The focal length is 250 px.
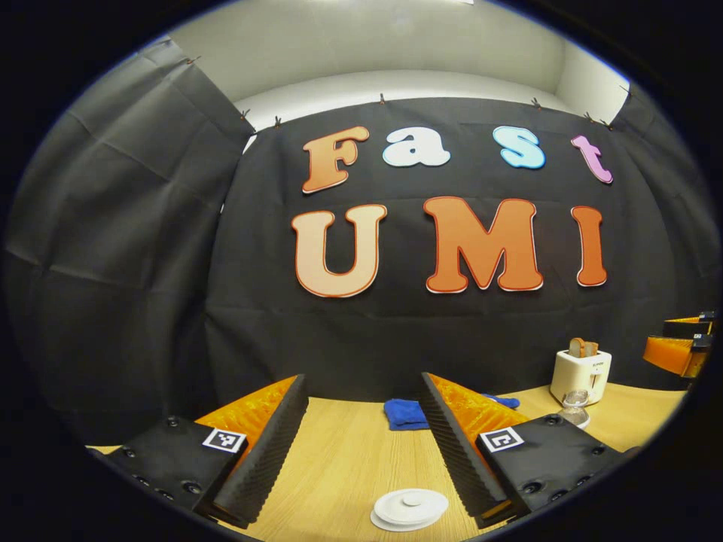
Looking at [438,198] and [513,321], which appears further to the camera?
[438,198]

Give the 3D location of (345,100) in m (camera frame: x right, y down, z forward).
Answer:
(-0.081, -0.967, 0.915)

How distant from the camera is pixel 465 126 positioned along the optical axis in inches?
28.16

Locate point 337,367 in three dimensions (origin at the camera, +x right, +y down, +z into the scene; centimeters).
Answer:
(-7.4, 33.4, 67.6)

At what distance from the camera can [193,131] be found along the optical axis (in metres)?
0.608

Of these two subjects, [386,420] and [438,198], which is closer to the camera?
[386,420]

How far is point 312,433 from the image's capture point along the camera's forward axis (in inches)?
17.37

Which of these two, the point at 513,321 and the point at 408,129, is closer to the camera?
the point at 513,321

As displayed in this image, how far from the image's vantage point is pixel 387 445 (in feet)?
1.301

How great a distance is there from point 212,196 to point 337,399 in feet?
3.035

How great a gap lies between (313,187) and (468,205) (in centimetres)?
53.2

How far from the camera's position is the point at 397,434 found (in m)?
0.449

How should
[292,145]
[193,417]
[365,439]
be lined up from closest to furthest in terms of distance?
[365,439], [193,417], [292,145]

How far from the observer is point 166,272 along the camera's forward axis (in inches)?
21.88

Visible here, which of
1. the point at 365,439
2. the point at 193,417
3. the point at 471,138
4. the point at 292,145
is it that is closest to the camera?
the point at 365,439

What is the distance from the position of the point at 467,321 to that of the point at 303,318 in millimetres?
485

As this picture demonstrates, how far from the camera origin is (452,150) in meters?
0.714

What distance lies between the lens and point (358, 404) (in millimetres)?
649

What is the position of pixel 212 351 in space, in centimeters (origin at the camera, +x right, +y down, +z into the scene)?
(-53.3, 32.4, 70.0)

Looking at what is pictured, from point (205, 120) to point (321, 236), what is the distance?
0.800m

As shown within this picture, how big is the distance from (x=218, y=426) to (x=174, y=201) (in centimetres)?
80.6

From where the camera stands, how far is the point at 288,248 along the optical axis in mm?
769

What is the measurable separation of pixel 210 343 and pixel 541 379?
1.120m
